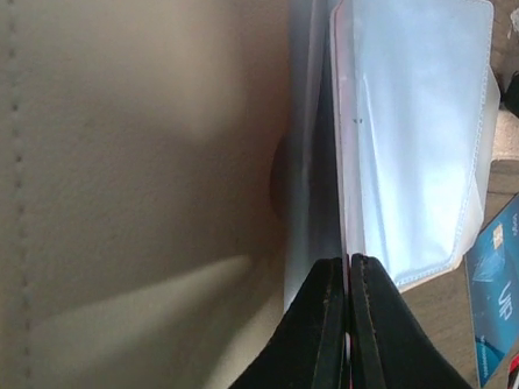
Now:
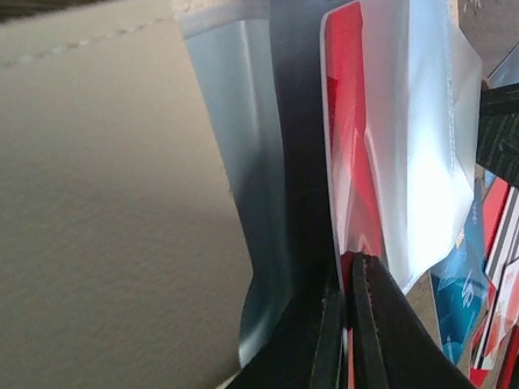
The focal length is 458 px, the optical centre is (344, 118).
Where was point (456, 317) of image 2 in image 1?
[492, 321]
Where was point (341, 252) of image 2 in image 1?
moved
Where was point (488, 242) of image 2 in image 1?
out of view
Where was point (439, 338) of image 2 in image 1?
[472, 331]
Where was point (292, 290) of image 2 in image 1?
moved
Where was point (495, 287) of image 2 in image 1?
out of view
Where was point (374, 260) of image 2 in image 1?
on the gripper
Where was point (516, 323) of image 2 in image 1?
out of view
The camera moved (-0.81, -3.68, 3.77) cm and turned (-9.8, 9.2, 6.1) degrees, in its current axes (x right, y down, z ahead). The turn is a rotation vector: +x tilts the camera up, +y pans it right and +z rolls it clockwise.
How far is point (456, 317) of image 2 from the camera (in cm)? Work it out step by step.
In image 1: (492, 321)
Lens distortion: small
Corrected for the turn = (492, 321) rotated by (9.8, -9.2, -6.1) degrees = (423, 216)
Parallax in y = 216 − 317 = -101 px
Pixels from centre = 216 − 118 = 98 px
Depth = (focal length × move down − pixels from centre × move ahead) / parallax = (458 × (-3.68) − 98 × 3.77) / (-101) = (-1685.44 − 369.46) / (-101) = -2054.9 / (-101) = 20.3 cm
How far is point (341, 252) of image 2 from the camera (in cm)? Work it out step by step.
In image 1: it moved, so can't triangulate
Estimated depth ≈ 9.7 cm
